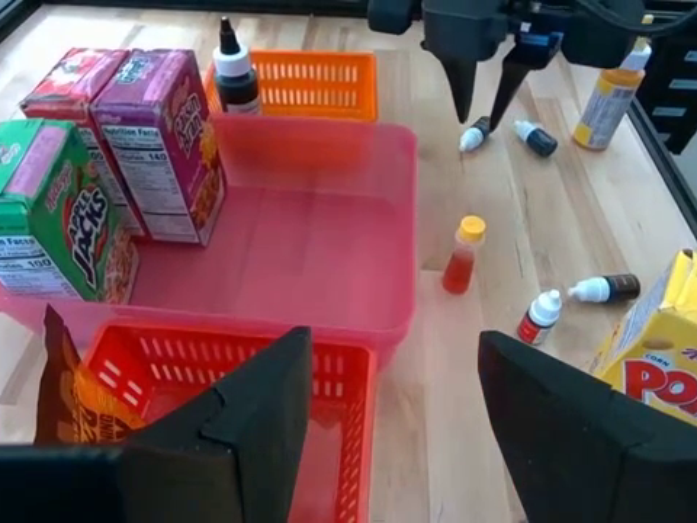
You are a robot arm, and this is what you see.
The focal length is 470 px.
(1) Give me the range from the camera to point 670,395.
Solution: about 22.2cm
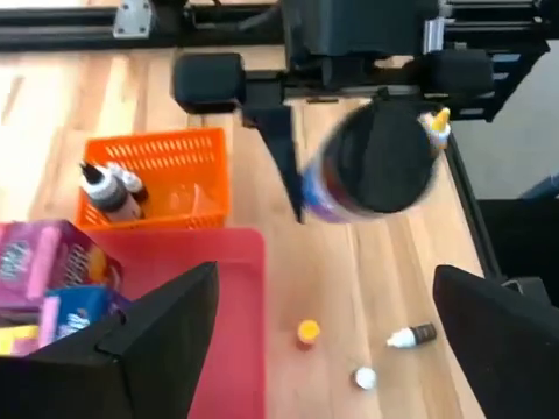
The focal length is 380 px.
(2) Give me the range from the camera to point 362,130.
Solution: about 14.3cm
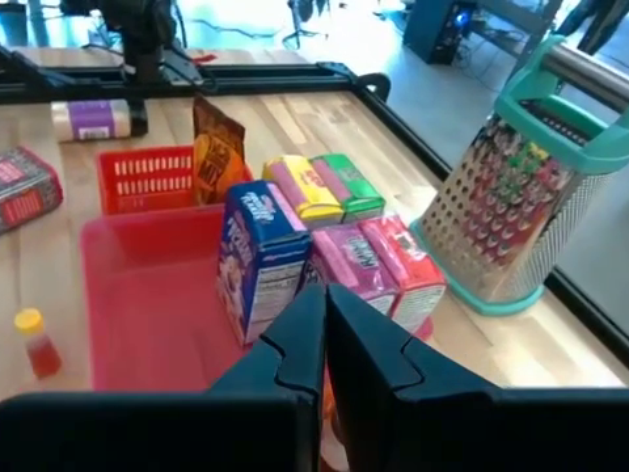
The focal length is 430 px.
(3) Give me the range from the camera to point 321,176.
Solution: about 36.5cm
